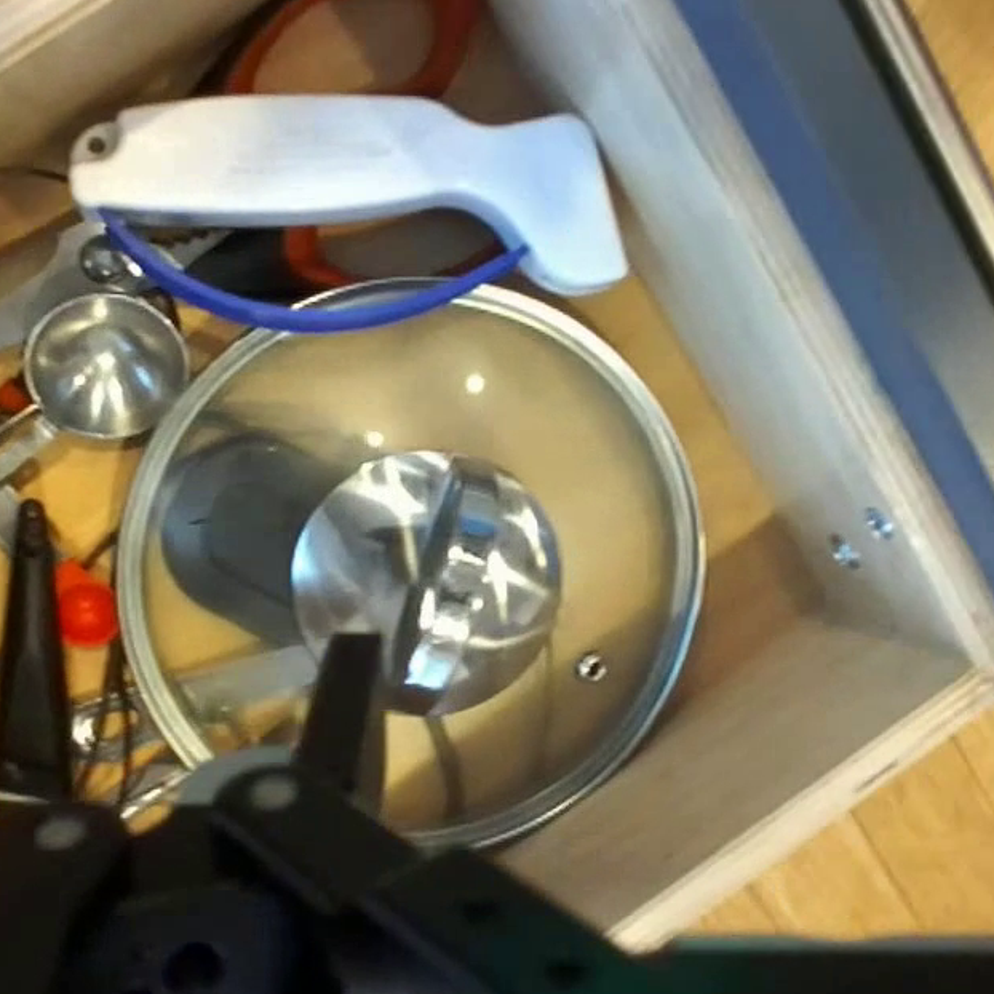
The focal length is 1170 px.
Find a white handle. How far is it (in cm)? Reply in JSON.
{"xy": [251, 159], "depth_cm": 29.8}
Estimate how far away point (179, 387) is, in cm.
32.6
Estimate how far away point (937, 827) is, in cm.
125.5
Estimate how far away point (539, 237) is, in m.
0.314
